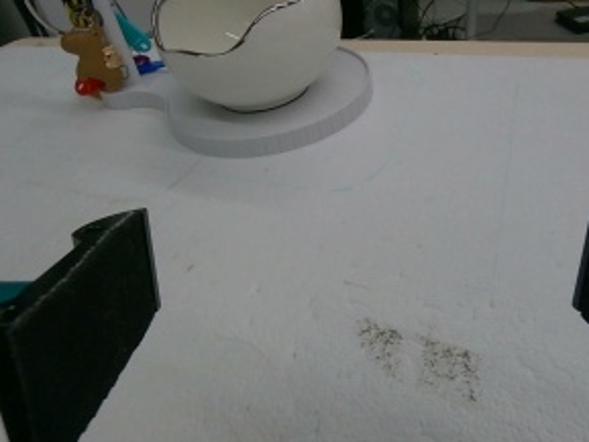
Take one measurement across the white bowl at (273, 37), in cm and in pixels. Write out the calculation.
True size ~ 12.8 cm
Edges: (155, 37), (339, 37)
Apparent size = 339 - 155 = 184 px
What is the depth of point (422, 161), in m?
0.275
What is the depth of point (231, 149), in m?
0.309
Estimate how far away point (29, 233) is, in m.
0.278
